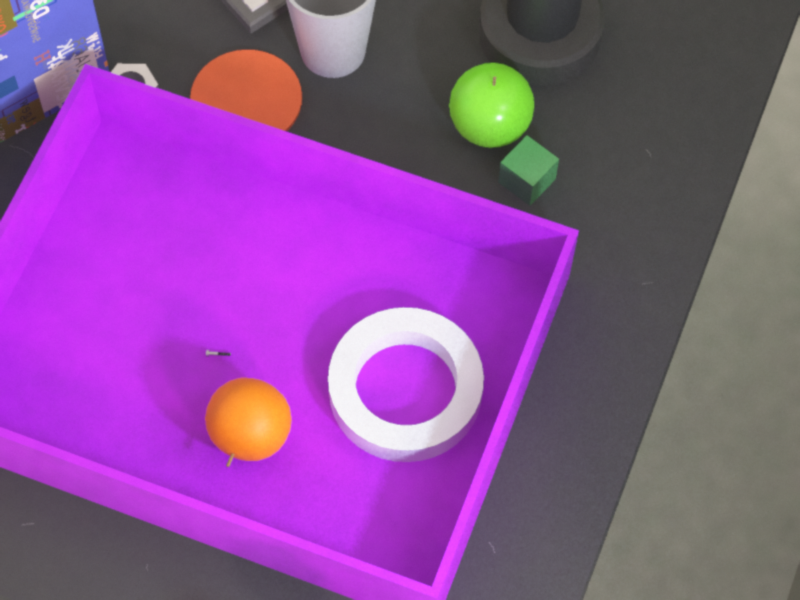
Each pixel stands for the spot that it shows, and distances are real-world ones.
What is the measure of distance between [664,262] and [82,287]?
45.0cm

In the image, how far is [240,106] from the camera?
152.9 cm

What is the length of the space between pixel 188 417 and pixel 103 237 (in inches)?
6.58

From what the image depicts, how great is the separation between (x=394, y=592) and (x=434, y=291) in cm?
26.0

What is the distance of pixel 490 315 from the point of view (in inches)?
57.18

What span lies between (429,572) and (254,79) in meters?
0.44

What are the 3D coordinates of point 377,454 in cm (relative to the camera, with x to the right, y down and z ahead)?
(-1.7, 11.4, 139.7)

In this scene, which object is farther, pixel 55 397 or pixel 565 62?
pixel 565 62

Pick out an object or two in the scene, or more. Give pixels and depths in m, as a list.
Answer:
- coaster (251, 88): 1.536 m

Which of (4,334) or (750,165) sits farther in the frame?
(750,165)

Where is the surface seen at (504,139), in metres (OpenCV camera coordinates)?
(0.082, -0.125, 1.486)

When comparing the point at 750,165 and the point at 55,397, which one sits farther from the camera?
the point at 750,165

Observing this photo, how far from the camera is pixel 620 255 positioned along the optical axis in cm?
147.9

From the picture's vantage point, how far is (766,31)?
157.0 cm

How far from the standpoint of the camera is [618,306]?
1.46 meters

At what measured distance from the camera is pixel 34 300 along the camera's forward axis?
4.768 feet

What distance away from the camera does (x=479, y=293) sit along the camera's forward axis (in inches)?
57.49

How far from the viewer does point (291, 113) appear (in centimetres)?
152.6
